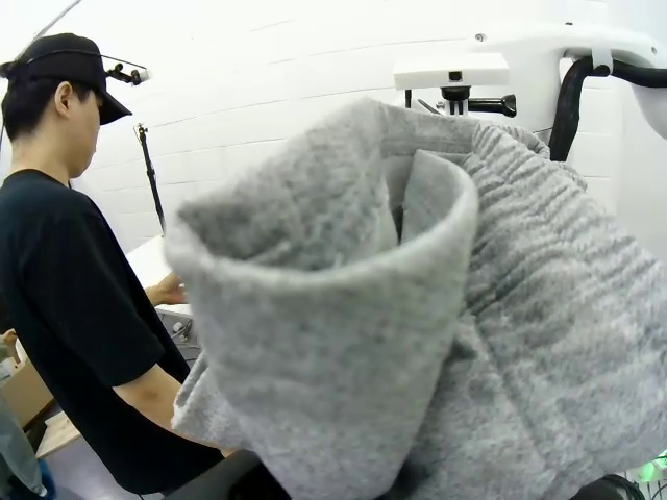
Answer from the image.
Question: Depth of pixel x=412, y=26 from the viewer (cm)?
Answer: About 145.2 cm.

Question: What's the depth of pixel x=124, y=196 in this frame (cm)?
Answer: About 245.1 cm.

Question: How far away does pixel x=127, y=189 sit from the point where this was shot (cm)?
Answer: About 241.2 cm.

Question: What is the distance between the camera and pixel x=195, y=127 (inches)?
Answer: About 78.9 in.

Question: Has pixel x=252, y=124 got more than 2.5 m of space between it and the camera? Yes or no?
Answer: No.

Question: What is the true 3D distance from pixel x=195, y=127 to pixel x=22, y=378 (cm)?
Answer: About 193.3 cm.

